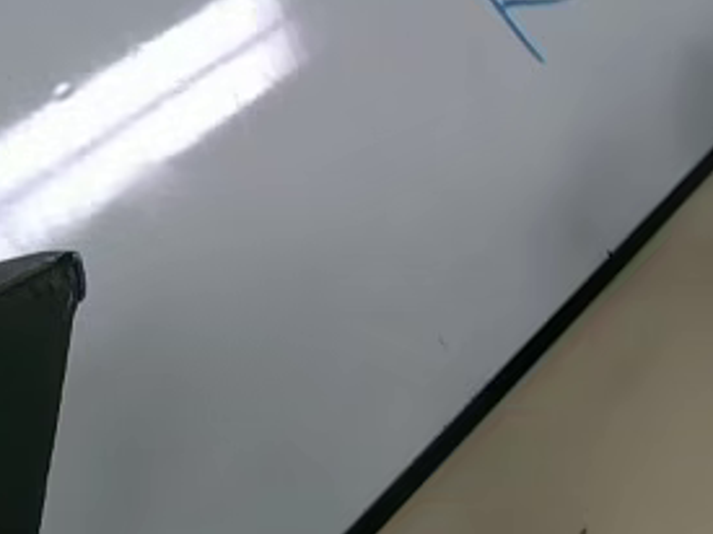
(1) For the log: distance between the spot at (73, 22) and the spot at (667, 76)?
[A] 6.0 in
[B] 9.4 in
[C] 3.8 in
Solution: [A] 6.0 in
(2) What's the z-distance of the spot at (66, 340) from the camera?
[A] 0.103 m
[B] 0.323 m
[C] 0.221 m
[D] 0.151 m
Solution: [A] 0.103 m
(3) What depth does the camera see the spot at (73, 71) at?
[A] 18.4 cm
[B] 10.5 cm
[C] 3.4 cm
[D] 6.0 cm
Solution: [A] 18.4 cm
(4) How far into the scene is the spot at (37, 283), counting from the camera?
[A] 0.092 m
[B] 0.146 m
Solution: [A] 0.092 m
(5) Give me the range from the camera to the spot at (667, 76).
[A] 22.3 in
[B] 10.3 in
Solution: [B] 10.3 in
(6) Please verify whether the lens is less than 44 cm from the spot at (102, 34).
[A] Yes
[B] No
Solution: [A] Yes
